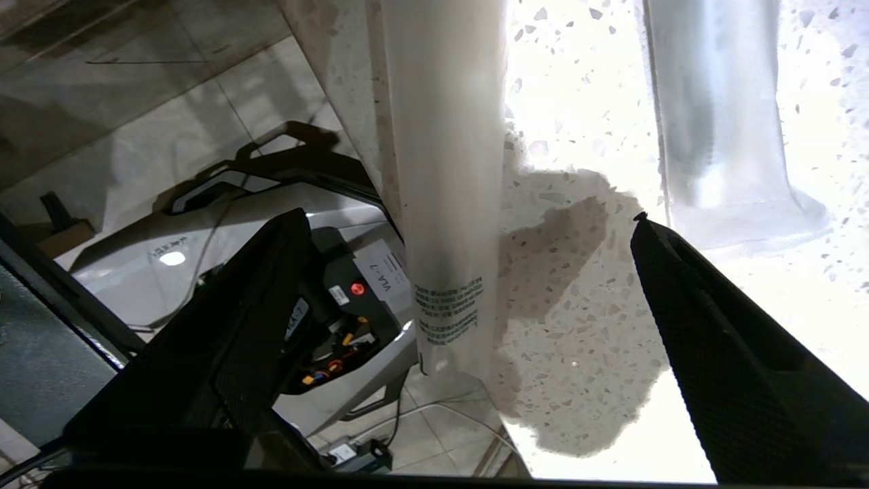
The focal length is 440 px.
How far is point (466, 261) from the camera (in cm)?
12.4
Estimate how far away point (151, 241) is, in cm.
79.3
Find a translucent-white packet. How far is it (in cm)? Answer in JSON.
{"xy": [445, 32], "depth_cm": 11.0}
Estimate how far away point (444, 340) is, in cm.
12.9
